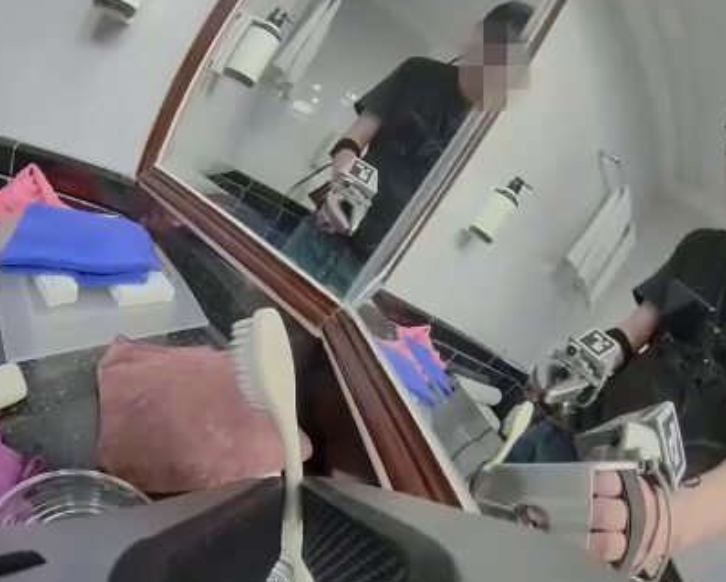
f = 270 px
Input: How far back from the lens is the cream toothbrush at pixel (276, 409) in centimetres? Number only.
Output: 9.6
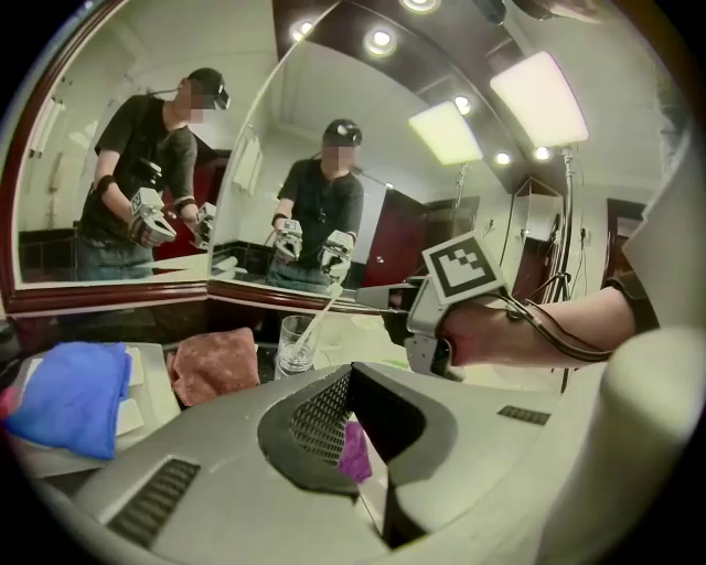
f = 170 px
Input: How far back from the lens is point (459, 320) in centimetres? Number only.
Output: 14.7
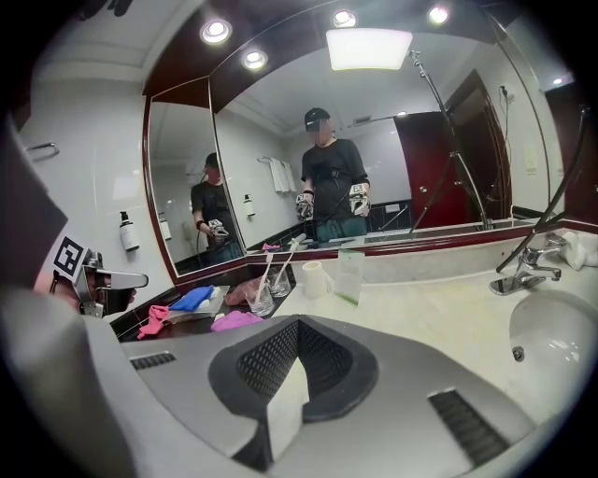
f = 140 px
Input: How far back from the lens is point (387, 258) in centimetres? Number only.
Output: 37.5
